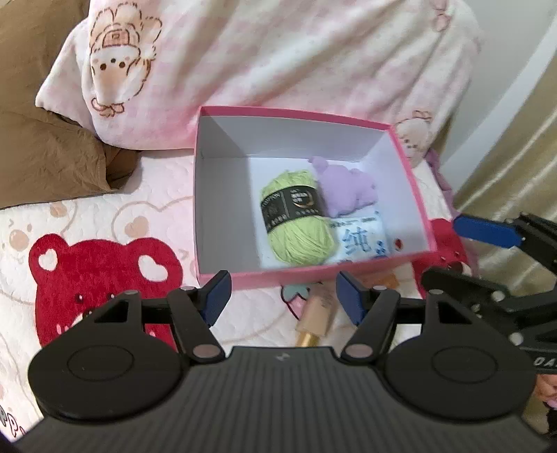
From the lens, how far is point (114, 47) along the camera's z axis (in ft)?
0.646

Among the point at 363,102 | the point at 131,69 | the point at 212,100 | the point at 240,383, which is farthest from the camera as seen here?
the point at 363,102

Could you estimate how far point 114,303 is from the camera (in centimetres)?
7.7

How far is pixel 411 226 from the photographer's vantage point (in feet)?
1.078

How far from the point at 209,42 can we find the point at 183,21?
4.2 centimetres

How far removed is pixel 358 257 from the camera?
352 millimetres

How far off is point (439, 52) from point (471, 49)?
0.278 feet

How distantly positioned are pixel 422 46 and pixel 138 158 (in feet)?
1.536

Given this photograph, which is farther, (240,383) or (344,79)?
(344,79)

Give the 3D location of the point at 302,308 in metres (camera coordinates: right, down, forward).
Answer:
(0.029, 0.120, 0.323)

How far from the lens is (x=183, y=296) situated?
3.61 inches

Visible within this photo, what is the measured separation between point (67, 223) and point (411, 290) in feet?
1.734

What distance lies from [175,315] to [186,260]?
25.3 centimetres

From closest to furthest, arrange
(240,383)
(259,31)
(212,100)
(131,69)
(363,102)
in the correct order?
(240,383) < (131,69) < (259,31) < (212,100) < (363,102)

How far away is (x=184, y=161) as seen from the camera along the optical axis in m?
0.367

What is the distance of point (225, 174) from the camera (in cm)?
37.4

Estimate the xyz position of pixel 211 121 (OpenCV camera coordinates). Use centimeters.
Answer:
(-8.6, -11.9, 30.5)

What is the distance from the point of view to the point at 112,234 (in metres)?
0.293

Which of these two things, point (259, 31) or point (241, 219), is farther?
point (241, 219)

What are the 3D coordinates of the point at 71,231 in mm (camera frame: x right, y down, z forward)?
(-289, 22, 273)

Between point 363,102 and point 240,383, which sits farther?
point 363,102

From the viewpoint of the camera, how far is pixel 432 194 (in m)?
0.466

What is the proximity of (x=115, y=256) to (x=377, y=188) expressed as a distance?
0.403 meters
